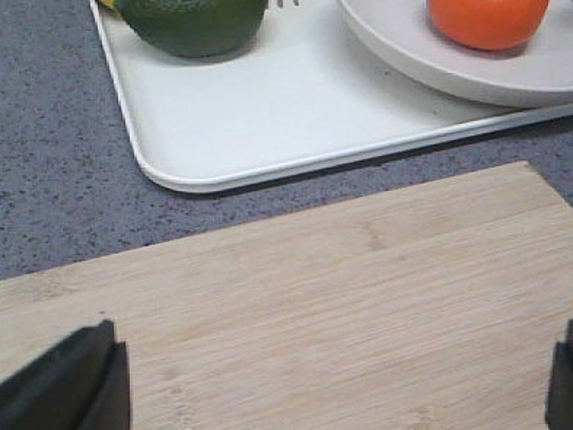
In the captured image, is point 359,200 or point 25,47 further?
point 25,47

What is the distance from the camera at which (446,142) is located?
39.1 cm

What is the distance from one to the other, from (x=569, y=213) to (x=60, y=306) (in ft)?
0.733

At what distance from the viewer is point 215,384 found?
259 millimetres

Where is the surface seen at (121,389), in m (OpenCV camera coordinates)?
(-0.027, 0.029, 0.123)

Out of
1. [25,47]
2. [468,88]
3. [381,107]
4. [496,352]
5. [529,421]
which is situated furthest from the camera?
[25,47]

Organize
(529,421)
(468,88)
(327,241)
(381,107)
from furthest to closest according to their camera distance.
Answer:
1. (381,107)
2. (468,88)
3. (327,241)
4. (529,421)

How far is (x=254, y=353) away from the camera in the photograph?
26.9 cm

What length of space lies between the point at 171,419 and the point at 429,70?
226 mm

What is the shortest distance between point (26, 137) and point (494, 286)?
0.819 feet

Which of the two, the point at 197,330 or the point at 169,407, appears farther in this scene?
the point at 197,330

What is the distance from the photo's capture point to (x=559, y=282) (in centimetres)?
29.5

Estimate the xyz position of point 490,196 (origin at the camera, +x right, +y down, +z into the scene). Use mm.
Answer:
(97, -9, 334)

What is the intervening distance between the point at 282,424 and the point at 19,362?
0.317 feet

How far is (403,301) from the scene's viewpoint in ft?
0.943

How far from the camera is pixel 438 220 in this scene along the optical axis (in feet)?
1.055

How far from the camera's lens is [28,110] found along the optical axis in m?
0.405

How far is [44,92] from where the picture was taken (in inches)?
16.42

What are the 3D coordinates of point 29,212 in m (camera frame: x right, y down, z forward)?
(-0.118, -0.001, 0.345)

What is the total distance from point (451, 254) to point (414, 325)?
4.4 cm

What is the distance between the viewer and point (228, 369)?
0.865ft

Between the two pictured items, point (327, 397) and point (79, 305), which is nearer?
point (327, 397)

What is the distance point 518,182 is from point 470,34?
117mm
